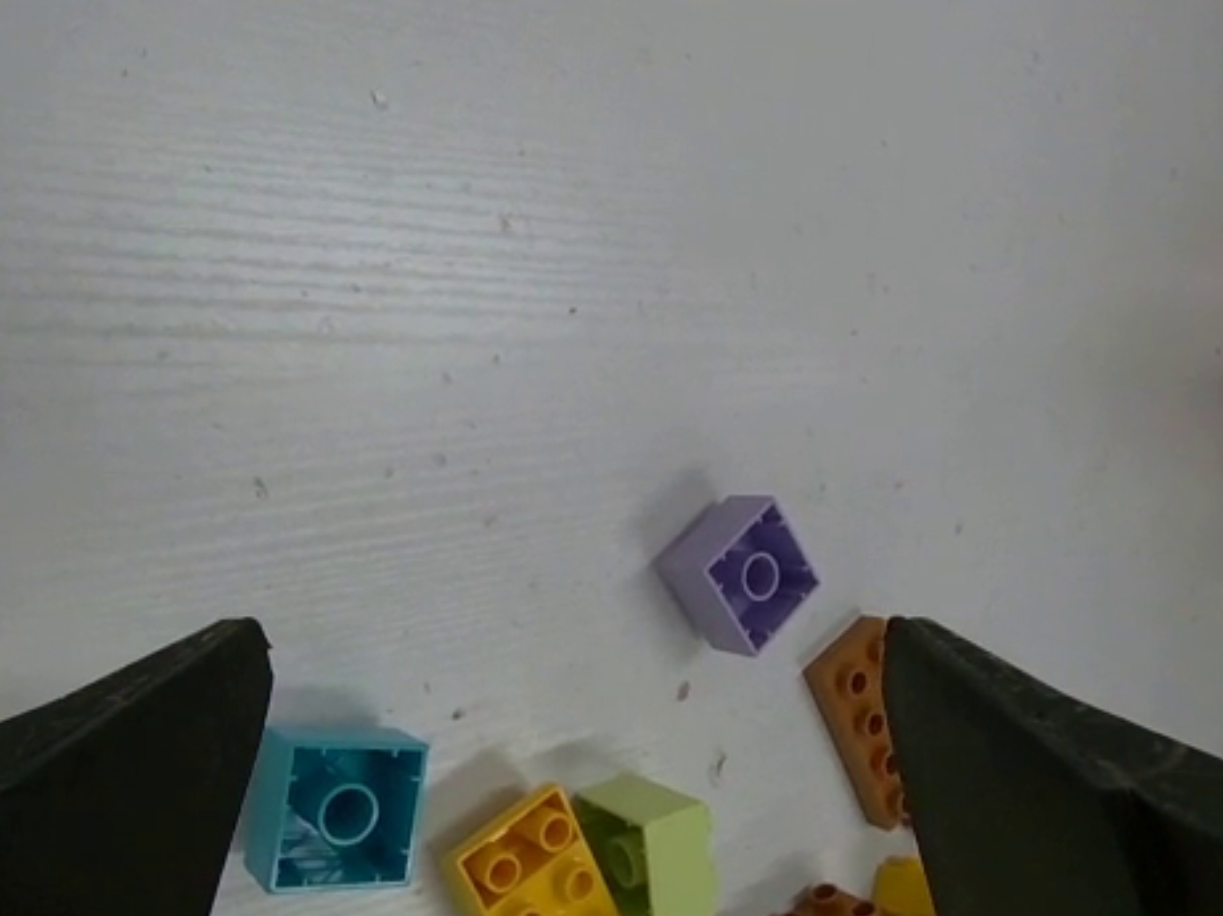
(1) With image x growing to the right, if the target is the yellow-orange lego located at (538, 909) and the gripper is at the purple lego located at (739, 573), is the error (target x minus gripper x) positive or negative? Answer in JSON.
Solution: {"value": "negative"}
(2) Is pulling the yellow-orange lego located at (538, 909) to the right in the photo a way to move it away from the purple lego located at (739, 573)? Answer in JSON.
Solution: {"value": "no"}
